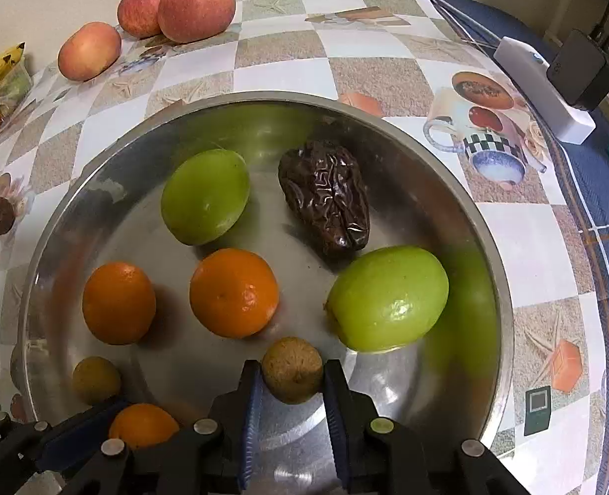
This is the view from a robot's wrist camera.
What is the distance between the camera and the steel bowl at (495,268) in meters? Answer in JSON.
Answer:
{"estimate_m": 0.106}
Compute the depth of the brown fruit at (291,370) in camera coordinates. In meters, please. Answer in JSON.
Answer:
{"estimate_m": 0.105}
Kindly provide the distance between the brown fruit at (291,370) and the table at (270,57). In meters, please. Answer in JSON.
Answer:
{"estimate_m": 0.211}
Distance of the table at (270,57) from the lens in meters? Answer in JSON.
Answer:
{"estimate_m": 0.196}
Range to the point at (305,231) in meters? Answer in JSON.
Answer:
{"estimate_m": 0.150}
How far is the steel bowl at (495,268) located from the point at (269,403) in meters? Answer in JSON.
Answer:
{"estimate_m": 0.113}
